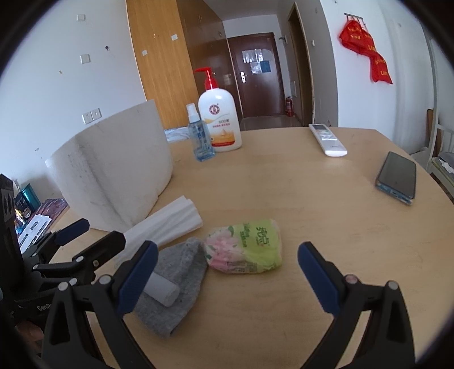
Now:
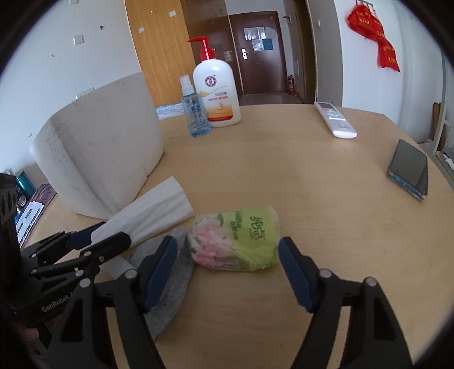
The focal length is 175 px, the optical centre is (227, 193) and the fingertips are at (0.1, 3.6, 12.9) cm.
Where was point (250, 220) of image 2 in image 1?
[256, 230]
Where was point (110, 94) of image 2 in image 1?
[127, 120]
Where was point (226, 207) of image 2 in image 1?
[233, 221]
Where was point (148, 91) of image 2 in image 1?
[159, 118]
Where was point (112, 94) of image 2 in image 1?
[128, 120]
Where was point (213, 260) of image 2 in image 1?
[226, 265]
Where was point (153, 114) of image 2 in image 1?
[163, 139]
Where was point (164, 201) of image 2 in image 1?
[176, 213]
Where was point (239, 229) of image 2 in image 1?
[247, 238]
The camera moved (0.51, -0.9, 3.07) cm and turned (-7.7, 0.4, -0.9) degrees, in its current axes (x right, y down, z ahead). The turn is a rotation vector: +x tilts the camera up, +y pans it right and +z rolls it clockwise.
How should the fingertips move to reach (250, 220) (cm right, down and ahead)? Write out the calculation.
In image 1: (256, 230)
Lens distortion: small
Corrected for the turn = (256, 230) rotated by (7.7, -0.4, 0.9) degrees = (254, 206)
Parallax in y = 206 - 220 = -14 px
Pixels from centre = 206 - 193 = 13 px
Depth = (focal length * move down - pixels from centre * move ahead) / parallax = (175 * (-0.9) - 13 * 3.07) / (-14) = (-157.5 - 39.91) / (-14) = -197.41 / (-14) = 14.1 cm
Right of the camera = (x - centre x) * depth / focal length = (250 - 227) * 14.1 / 175 = 1.9 cm
Down from the camera = (y - centre y) * depth / focal length = (220 - 193) * 14.1 / 175 = 2.2 cm
Offset = (right, down, depth) - fingertips = (1.9, 2.2, 14.1) - (0.1, 3.6, 12.9) = (1.8, -1.4, 1.2) cm
Between the fingers? maybe
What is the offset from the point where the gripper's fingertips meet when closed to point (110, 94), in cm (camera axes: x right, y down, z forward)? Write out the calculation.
In image 1: (127, 120)
Lens distortion: too large to triangulate
Estimated depth ≈ 15.8 cm
Right of the camera ≈ -15.0 cm
Down from the camera ≈ -12.6 cm
Offset = (right, down, depth) - fingertips = (-15.0, -12.6, 15.8) - (0.1, 3.6, 12.9) = (-15.1, -16.2, 2.9) cm
Between the fingers? no
